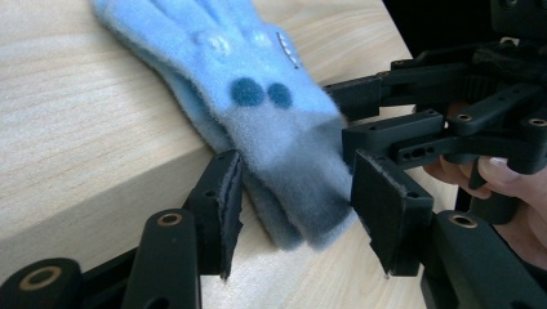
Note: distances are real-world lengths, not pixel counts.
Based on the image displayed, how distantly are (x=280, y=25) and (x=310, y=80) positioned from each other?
2.42 inches

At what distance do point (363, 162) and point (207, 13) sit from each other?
3.41 inches

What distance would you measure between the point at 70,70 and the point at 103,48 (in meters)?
0.015

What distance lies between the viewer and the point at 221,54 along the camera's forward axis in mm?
108

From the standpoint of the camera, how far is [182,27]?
4.19 inches

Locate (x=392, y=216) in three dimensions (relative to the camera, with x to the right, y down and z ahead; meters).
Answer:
(0.030, 0.016, 0.070)

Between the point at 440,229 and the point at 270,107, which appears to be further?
the point at 270,107

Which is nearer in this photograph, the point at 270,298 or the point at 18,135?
the point at 18,135

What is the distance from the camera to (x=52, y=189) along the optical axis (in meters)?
0.077

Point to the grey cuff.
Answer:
(303, 173)

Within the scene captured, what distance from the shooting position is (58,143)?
0.267 ft

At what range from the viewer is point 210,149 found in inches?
4.51

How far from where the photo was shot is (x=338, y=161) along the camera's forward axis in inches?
5.01

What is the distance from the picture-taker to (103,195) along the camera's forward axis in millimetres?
85

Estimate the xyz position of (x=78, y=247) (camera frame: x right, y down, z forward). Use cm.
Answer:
(-5.4, 2.6, 7.7)

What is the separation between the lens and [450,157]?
0.394ft

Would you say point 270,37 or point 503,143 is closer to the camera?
point 503,143
